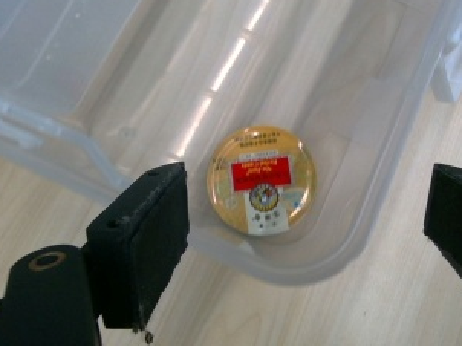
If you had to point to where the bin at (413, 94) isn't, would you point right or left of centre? Left
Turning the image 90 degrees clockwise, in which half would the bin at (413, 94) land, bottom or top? Bottom
